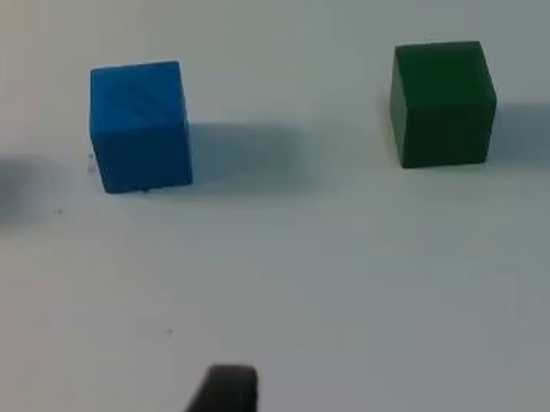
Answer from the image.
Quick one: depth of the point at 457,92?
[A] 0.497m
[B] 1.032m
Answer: [A]
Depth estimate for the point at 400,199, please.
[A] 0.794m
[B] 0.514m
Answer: [B]
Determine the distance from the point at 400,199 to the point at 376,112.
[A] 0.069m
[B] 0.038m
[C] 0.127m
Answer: [A]
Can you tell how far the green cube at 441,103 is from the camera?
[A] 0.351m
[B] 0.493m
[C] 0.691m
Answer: [B]
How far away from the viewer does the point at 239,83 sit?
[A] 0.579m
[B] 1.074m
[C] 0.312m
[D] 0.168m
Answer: [A]
